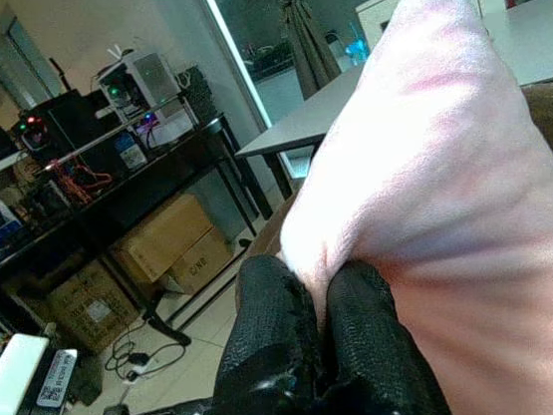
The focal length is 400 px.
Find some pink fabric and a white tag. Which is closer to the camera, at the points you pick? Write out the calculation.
Pink fabric: pixel (436, 186), depth ≈ 9.1 cm
White tag: pixel (52, 395), depth ≈ 14.8 cm
Depths: 9.1 < 14.8
Answer: pink fabric
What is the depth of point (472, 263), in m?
0.10
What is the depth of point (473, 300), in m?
0.11
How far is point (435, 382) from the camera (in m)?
0.06
